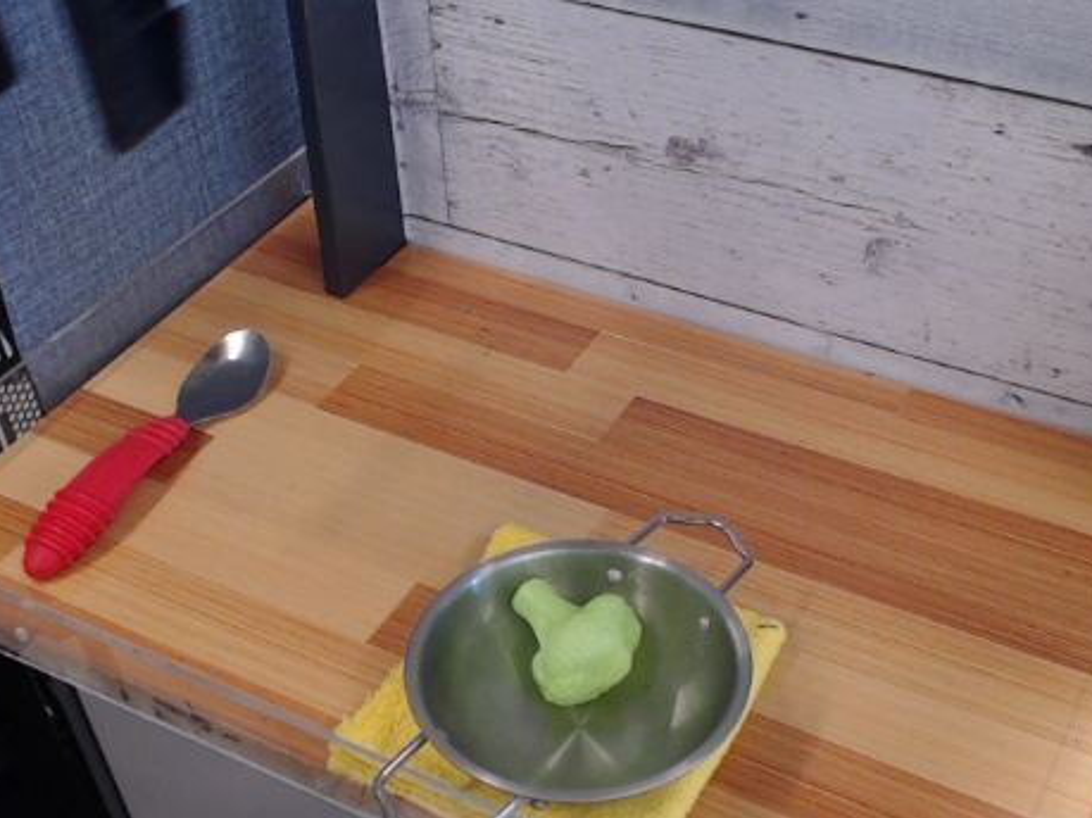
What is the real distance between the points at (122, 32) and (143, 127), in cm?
2.7
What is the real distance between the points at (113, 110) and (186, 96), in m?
0.02
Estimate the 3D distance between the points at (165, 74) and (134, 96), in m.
0.02
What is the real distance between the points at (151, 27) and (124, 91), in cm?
2.2
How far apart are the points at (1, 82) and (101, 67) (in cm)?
6.6
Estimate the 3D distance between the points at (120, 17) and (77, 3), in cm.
1.0
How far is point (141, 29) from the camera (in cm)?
35.5
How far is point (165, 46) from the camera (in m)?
0.36
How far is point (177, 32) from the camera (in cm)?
35.8
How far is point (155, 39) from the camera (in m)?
0.36
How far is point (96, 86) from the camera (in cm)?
35.0
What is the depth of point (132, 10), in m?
0.34
